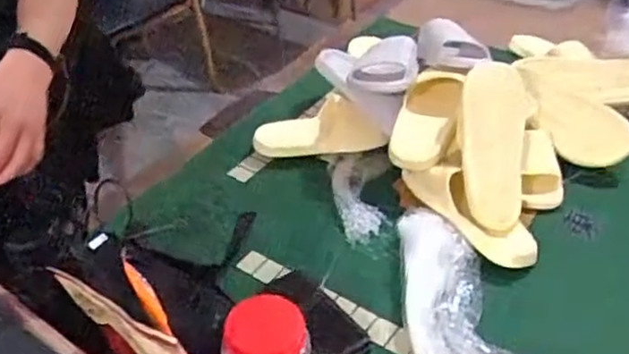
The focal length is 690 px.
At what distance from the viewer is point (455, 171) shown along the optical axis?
1039 mm

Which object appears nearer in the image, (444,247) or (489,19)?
(444,247)

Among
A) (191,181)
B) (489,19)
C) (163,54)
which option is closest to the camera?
(191,181)

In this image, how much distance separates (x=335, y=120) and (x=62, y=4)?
0.471 metres

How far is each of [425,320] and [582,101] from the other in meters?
0.544

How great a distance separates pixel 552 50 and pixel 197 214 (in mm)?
719

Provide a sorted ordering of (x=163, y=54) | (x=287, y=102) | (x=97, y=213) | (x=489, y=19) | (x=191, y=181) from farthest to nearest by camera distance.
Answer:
(x=163, y=54) → (x=489, y=19) → (x=287, y=102) → (x=191, y=181) → (x=97, y=213)

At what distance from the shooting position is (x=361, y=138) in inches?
46.21

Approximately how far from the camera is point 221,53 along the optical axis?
110.28 inches

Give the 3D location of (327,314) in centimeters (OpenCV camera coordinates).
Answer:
(1.7, 17.5, 88.8)

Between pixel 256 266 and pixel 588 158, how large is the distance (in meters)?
0.558

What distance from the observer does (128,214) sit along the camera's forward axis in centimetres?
106.1

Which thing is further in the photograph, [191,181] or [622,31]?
[622,31]

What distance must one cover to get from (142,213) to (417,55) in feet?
1.788

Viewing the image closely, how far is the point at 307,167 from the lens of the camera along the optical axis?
45.68 inches

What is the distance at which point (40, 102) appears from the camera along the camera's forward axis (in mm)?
787

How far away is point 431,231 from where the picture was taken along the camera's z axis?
0.996 m

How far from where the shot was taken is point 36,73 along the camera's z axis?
2.609ft

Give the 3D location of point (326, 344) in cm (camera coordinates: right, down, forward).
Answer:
(1.4, 20.4, 85.0)

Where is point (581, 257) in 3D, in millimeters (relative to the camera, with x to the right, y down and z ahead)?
(399, 119, 1045)

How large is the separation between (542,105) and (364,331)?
0.510 m

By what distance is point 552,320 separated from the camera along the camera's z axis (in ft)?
3.365

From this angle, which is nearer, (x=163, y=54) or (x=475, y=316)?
(x=475, y=316)
